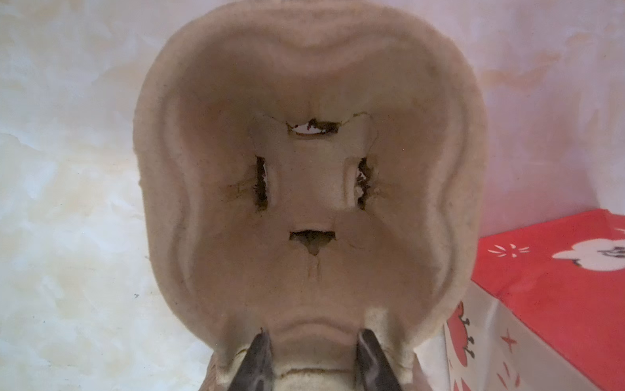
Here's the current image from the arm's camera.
3D dist the surface at x=55, y=79 to the surface at x=76, y=344 - 0.147 m
the surface at x=424, y=13 depth - 0.143 m
viewer distance to the surface at x=487, y=270 - 0.133 m
